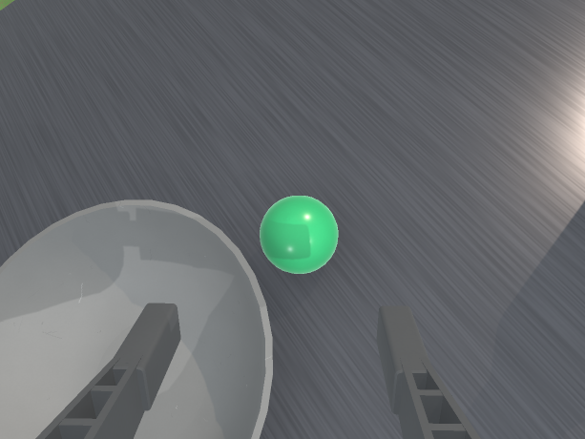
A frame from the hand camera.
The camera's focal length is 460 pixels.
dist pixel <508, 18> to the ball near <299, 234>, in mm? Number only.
191
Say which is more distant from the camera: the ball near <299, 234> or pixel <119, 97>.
pixel <119, 97>
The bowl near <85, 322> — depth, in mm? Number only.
258
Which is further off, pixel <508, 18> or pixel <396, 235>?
pixel <508, 18>
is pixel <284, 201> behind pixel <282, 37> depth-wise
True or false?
false
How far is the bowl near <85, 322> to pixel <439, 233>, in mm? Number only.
198
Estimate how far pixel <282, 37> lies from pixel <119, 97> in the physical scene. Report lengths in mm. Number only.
123
